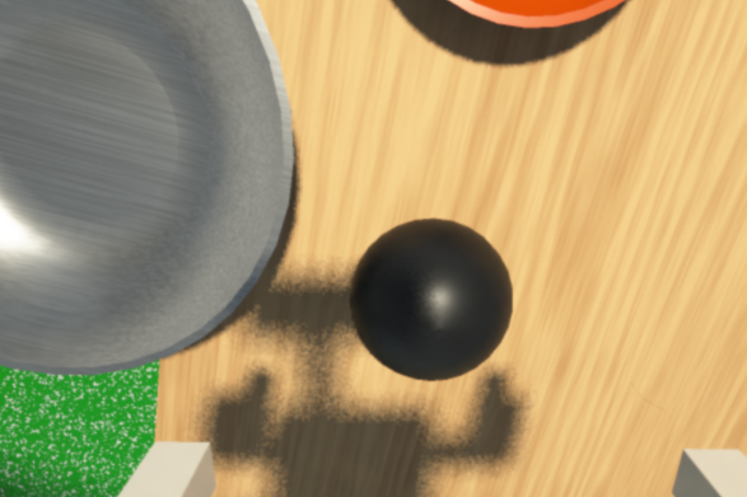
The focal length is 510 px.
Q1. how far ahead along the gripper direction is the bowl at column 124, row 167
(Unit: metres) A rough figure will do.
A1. Roughly 0.12 m

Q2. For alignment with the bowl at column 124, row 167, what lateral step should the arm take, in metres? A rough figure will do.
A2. 0.11 m left

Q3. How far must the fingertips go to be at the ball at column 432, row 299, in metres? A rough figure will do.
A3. Roughly 0.07 m

